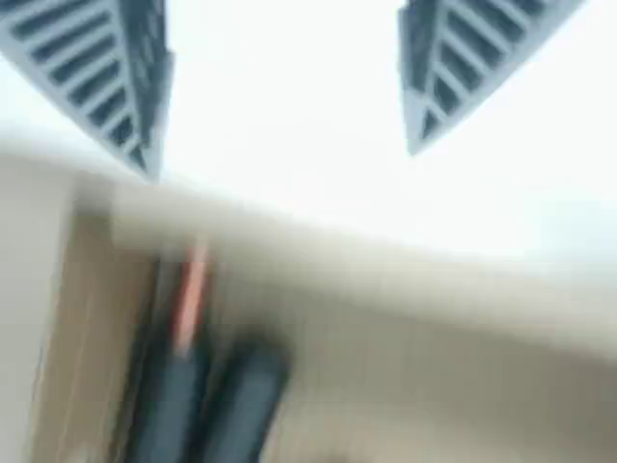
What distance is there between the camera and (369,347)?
21.4 cm

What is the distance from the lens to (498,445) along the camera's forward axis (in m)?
0.20

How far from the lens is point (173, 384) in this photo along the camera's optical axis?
0.21 meters

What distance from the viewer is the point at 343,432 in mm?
211

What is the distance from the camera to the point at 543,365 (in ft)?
0.64

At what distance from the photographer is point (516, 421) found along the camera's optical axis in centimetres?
19.6

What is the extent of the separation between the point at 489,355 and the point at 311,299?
0.283 ft

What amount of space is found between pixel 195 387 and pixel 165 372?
17 millimetres

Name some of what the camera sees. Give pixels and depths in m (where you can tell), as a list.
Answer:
- bolt (188, 288)
- box (435, 385): 0.206 m

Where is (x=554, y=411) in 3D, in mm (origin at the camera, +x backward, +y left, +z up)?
(-192, -110, -82)

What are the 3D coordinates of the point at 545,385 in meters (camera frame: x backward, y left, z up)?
(-0.195, -0.107, -0.071)

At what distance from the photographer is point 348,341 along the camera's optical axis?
21.7 centimetres

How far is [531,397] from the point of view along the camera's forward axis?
19.5 centimetres

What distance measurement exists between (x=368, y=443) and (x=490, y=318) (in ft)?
0.27

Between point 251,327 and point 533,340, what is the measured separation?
5.29 inches
